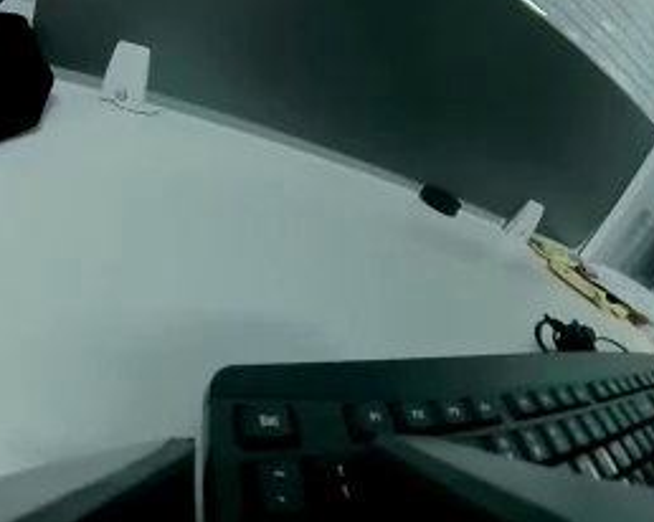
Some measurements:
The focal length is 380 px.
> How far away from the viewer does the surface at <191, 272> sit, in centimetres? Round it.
About 18 centimetres.
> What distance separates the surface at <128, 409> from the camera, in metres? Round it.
Roughly 0.12 metres from the viewpoint.
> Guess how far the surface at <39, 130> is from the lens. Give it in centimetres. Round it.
22 centimetres or so.
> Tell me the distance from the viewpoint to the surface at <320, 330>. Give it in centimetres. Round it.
Around 19 centimetres.
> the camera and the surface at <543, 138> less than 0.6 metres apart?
yes
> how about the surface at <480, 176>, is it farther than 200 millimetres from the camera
yes
